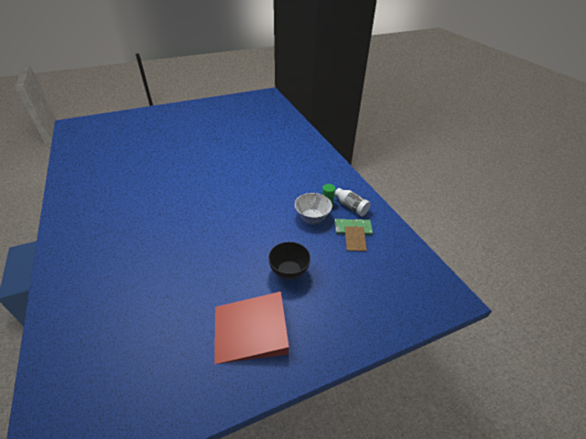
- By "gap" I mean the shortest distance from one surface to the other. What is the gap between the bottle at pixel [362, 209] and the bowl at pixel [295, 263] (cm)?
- 24.7 cm
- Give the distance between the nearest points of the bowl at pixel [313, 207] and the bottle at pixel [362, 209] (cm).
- 5.3 cm
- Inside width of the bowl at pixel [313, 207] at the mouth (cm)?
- 10.9 cm
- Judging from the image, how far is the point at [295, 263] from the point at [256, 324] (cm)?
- 20.7 cm
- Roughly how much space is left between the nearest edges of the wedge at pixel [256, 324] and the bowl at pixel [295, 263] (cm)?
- 3.9 cm
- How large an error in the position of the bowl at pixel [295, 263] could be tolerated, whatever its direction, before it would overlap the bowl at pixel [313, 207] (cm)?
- 11.5 cm
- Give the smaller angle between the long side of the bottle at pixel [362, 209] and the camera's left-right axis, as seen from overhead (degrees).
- 46 deg
